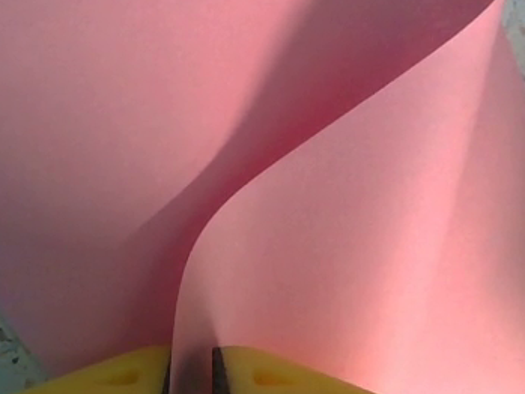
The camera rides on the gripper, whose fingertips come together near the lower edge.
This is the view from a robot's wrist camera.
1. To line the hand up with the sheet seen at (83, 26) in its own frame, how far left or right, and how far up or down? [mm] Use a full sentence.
Aligning the claw with the sheet seen at (83, 26) in the tool frame takes 16 millimetres to the left and 52 millimetres up.
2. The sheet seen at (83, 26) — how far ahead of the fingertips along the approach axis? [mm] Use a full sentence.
To be level with the sheet seen at (83, 26), the gripper must still advance 13 millimetres.
